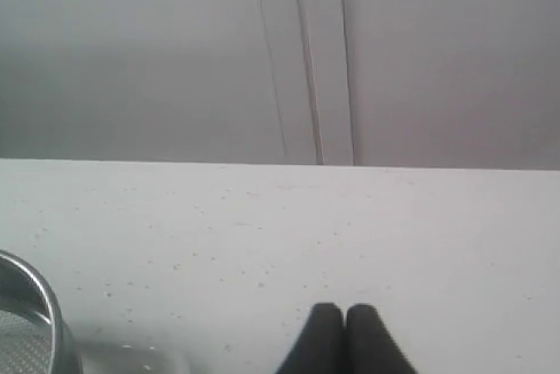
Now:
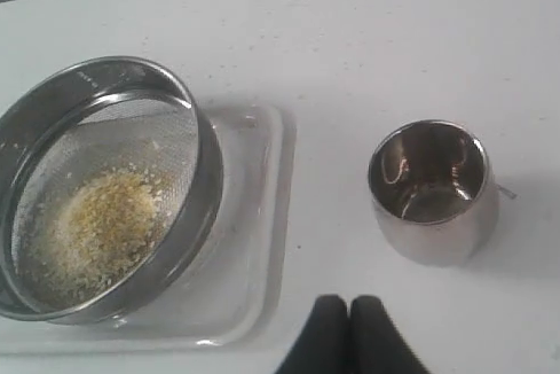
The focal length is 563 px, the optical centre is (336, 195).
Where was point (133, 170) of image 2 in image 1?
out of view
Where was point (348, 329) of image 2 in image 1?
on the gripper
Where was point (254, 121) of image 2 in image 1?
[153, 373]
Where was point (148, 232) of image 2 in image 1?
out of view
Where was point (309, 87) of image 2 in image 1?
[242, 335]
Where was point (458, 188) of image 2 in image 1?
out of view
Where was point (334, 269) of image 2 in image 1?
out of view
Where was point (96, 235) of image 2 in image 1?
out of view
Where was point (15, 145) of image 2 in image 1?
out of view
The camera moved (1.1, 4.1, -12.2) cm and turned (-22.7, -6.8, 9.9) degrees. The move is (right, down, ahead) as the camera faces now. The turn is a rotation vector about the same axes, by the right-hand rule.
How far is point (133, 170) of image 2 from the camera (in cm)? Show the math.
Same point in image 1: out of view, so can't triangulate
Depth ≈ 46.7 cm
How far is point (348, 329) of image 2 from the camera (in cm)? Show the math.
Same point in image 1: it moves with the camera, so can't triangulate
Depth ≈ 10.2 cm
